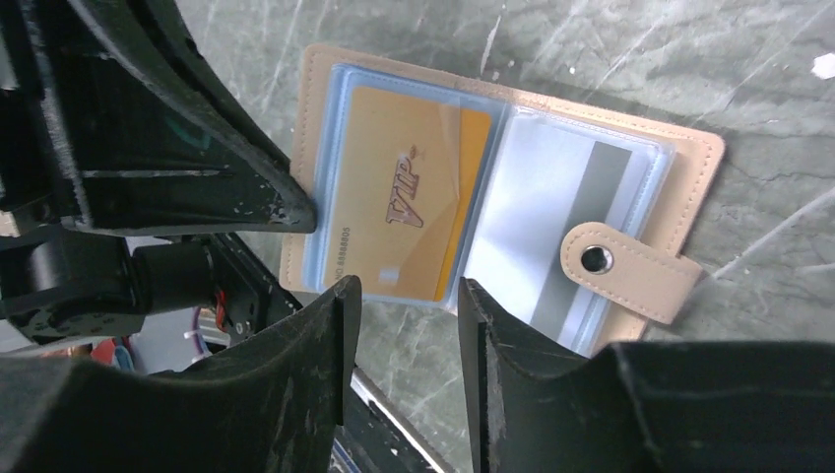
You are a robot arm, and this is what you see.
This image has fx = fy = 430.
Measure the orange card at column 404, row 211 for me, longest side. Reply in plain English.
That's around 85mm.
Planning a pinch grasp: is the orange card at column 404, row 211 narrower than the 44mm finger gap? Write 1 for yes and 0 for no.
0
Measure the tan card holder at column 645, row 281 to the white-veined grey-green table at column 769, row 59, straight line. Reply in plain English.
Somewhere around 76mm.
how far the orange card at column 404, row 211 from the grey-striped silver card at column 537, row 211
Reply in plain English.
Looks like 54mm.
